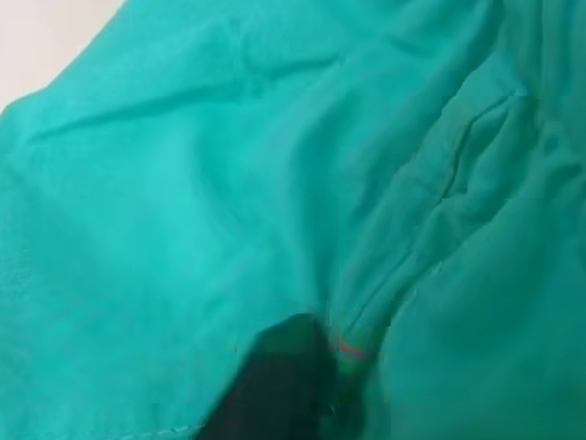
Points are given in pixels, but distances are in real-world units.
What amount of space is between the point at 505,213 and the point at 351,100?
4.2 cm

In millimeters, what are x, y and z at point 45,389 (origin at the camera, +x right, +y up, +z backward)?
(-43, -30, -110)

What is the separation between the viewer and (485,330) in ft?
0.24

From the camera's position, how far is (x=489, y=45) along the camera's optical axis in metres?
0.10

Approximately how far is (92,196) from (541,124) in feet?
0.30

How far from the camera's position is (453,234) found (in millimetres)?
85

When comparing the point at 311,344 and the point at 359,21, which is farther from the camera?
the point at 359,21

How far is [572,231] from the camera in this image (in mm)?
73

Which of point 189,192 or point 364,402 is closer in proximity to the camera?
point 364,402

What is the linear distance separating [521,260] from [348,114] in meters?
0.05

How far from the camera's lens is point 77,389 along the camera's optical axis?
0.11 m

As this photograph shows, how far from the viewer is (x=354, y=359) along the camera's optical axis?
0.08m

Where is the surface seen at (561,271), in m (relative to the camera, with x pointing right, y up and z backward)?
(0.031, -0.006, -0.071)

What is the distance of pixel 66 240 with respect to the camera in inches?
5.04

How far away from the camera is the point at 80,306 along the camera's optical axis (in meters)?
0.12

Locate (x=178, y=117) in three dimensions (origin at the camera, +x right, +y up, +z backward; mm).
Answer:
(-24, 21, -139)

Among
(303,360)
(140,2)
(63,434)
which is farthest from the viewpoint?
(140,2)

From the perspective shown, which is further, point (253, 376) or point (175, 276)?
point (175, 276)

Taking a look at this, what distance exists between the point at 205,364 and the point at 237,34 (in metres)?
0.07

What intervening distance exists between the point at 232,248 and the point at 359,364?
0.125 ft

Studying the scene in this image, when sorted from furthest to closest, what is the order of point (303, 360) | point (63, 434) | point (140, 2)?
point (140, 2) > point (63, 434) > point (303, 360)

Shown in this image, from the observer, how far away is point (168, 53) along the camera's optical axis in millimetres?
142

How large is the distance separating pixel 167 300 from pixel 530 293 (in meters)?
0.07
